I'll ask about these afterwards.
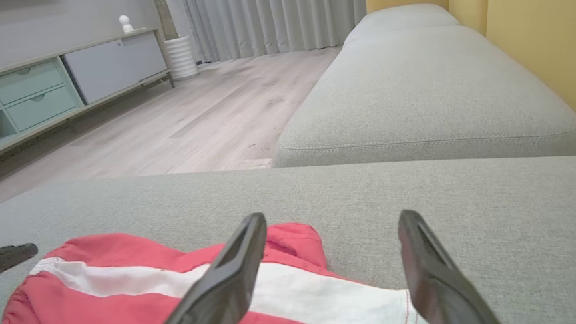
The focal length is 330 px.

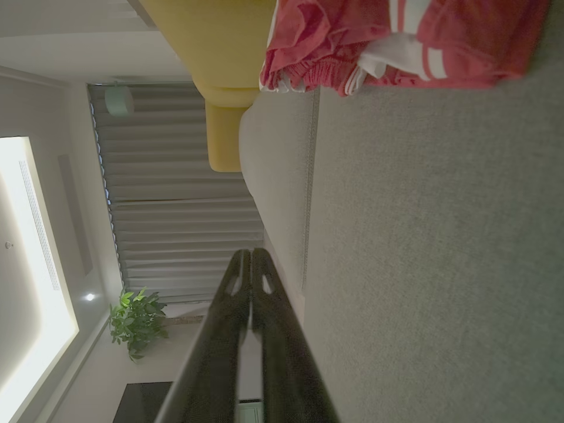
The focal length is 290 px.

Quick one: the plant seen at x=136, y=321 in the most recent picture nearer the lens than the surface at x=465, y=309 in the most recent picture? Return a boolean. False
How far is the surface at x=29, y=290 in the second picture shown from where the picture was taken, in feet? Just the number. 8.0
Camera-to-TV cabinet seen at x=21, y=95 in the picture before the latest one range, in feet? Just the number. 6.4
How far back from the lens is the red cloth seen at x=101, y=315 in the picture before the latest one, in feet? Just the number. 0.7
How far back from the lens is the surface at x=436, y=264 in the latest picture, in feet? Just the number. 0.5
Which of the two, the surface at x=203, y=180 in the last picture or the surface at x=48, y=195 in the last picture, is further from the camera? surface at x=203, y=180 in the last picture
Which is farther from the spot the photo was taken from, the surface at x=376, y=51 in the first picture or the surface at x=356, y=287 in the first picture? surface at x=376, y=51 in the first picture
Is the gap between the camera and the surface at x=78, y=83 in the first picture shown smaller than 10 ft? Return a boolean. True
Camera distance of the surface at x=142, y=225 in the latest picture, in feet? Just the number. 12.2
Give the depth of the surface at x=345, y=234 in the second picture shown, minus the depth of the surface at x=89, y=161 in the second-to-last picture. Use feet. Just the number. -5.1
